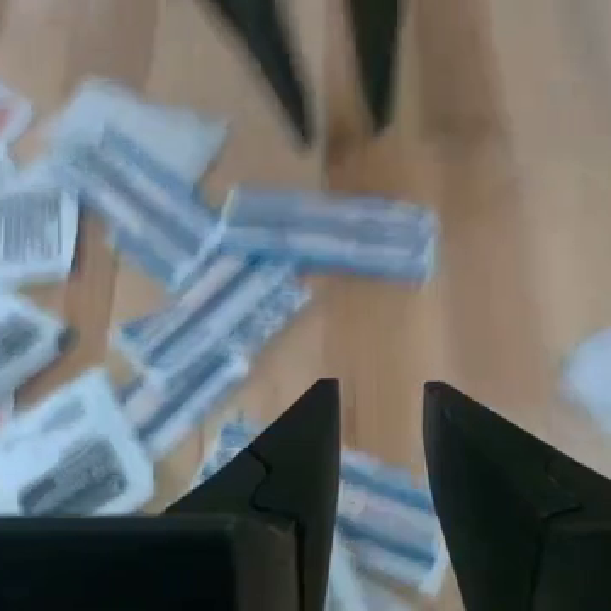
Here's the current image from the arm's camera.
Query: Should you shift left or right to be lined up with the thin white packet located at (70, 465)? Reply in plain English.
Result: Compared with the jaws, the thin white packet located at (70, 465) is off to the left.
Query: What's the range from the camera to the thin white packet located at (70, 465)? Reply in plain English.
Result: Seen from the camera, the thin white packet located at (70, 465) lies at a depth of 19.7 cm.
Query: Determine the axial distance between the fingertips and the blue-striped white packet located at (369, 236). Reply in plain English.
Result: Depth-wise, along the approach, the blue-striped white packet located at (369, 236) lies in front of the fingers by 12.3 cm.
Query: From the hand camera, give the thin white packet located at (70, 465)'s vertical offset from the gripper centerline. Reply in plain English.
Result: The tool-frame vertical offset from the gripper line to the thin white packet located at (70, 465) comes out to 6.7 cm down.
